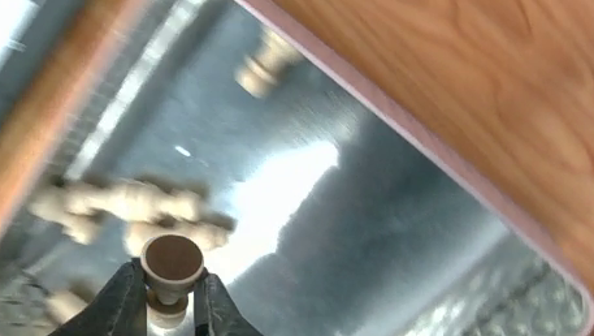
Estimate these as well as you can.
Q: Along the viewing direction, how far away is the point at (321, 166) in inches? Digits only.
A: 8.9
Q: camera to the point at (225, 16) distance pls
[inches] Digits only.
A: 8.4
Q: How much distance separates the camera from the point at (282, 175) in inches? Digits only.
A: 9.0
